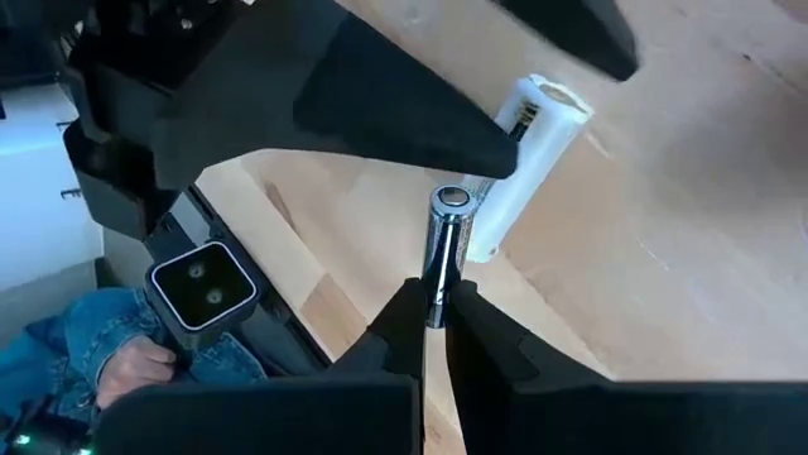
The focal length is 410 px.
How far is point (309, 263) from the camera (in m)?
0.21
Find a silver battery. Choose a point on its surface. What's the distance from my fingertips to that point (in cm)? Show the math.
Where the fingertips would meet: at (444, 298), depth ≈ 10.9 cm
Silver battery: at (452, 204), depth ≈ 9.0 cm
Ahead = object depth - fingertip depth = 9.0 - 10.9 = -1.9 cm
Right of the fingertips ≈ 0.0 cm
Down from the fingertips ≈ -2.4 cm
Total distance = sqrt(ahead^2 + right^2 + down^2) = sqrt((-1.9)^2 + 0.0^2 + (-2.4)^2) = 3.1 cm
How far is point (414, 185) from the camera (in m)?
0.15
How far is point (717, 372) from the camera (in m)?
0.11
